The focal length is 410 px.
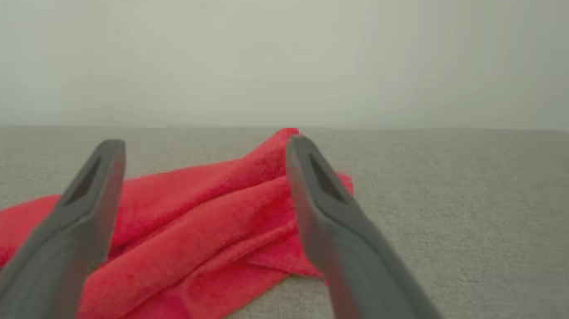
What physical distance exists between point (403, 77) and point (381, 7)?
0.095 meters

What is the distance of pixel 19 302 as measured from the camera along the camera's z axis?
0.059 m

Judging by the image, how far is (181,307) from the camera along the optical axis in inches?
8.29

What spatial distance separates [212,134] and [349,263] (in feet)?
1.095

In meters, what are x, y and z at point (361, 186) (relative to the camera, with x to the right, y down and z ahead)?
(0.058, 0.020, 0.324)

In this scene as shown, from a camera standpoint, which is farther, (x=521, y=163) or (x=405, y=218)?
(x=521, y=163)

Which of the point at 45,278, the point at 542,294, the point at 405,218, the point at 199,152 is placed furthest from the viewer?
the point at 199,152

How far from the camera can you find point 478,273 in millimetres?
257

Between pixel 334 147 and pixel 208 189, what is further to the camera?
pixel 334 147

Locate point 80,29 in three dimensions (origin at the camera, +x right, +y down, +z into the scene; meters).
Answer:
(-0.270, -0.174, 0.496)

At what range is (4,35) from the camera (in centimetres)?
49.6

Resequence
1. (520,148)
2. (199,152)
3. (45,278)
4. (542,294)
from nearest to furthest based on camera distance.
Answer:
(45,278) → (542,294) → (199,152) → (520,148)

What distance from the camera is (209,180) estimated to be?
0.831 feet

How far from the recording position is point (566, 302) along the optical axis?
0.244 meters

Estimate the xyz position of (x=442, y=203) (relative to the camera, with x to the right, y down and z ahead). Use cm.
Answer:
(11.1, 3.1, 31.1)

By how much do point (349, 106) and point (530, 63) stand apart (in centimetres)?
21.8

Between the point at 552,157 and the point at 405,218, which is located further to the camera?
the point at 552,157

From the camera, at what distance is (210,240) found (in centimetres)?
22.1

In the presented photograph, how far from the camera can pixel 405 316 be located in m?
0.069

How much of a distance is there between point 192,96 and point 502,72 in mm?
394

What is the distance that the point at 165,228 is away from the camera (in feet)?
0.742

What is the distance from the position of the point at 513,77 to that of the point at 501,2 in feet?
0.316

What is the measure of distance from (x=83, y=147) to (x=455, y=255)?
322mm
